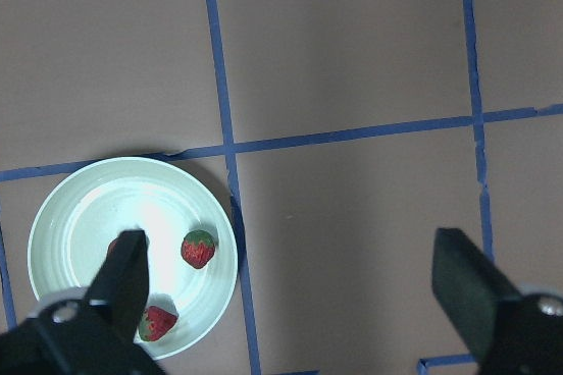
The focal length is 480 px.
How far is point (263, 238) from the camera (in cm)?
46.6
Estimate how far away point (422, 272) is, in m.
0.465
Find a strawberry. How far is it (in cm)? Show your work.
Pixel: (198, 247)
Edges: (185, 260), (210, 235)
Size in the image = √((210 - 185)² + (260 - 235)²) = 35 px
Physical size ≈ 3.2 cm
Depth = focal length · physical size / size in the image = 480 · 3.2 / 35 = 43.9 cm
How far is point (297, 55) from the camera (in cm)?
45.4
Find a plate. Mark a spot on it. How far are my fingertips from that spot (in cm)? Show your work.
Where the fingertips would meet: at (289, 244), depth ≈ 15.9 cm
Plate: at (114, 196), depth ≈ 45.8 cm
Forward = object depth - fingertip depth = 45.8 - 15.9 = 29.9 cm
Right of the fingertips ≈ -14.6 cm
Down from the fingertips ≈ 2.6 cm
Straight-line distance = √(forward² + right² + down²) = √(29.9² + (-14.6)² + 2.6²) = 33.4 cm
